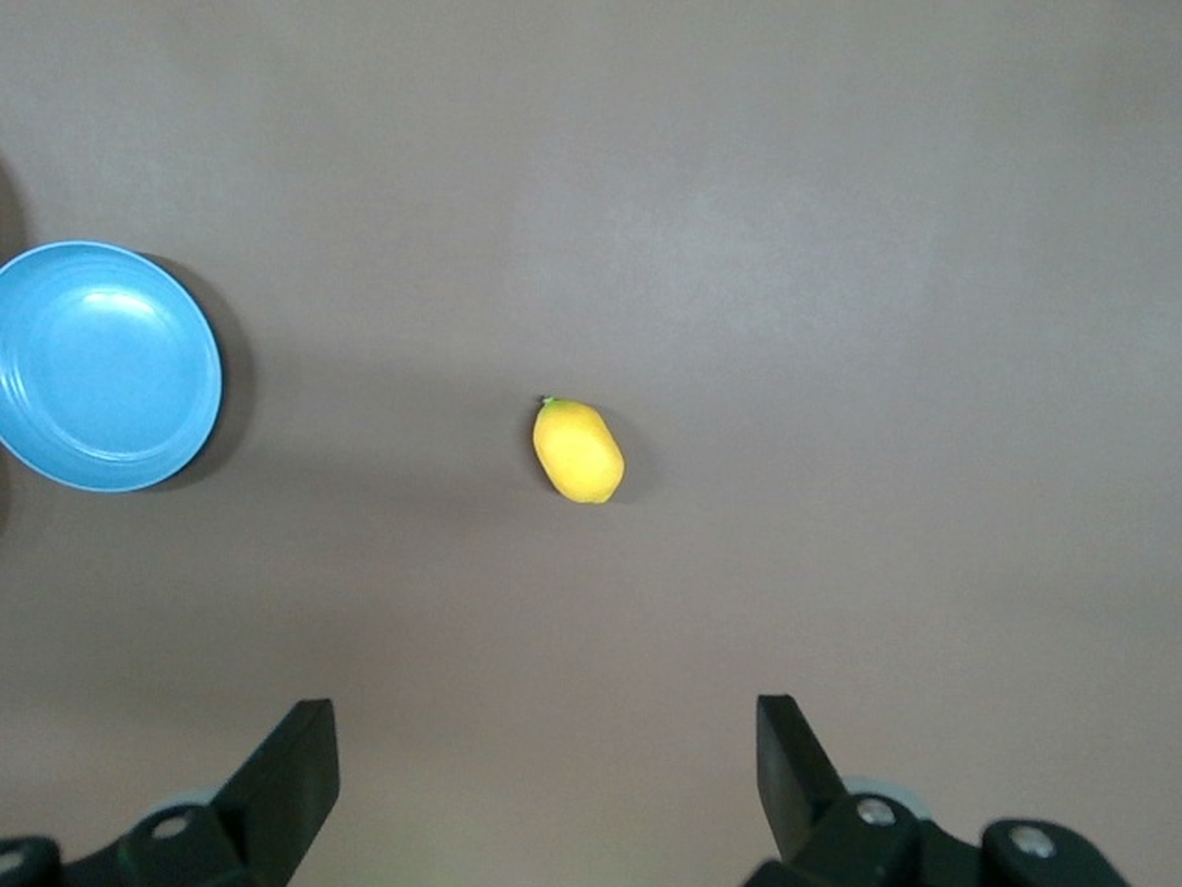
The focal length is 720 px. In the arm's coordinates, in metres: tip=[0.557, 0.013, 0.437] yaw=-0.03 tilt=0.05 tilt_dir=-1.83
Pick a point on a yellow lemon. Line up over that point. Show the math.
Yellow lemon: at (580, 457)
Spot straight below the gripper: (582, 442)
Error right in the picture ≈ -0.002 m
Error up in the picture ≈ -0.012 m
Picture right, in the arm's axes = (cos(yaw), sin(yaw)) = (cos(-0.03), sin(-0.03)) = (1.000, -0.030)
Picture up, in the arm's axes = (-sin(yaw), cos(yaw)) = (0.030, 1.000)
Move = error right * picture right + error up * picture up = -0.002 * (1.000, -0.030) + (-0.012) * (0.030, 1.000) = (-0.002, -0.012) m
New position = tip + move = (0.557, 0.013) + (-0.002, -0.012) = (0.555, 0.001) m
Length of the move = sqrt((-0.002)^2 + (-0.012)^2) = 0.012 m
Lined up already (within 0.02 m)? 0.012 < 0.02, so yes
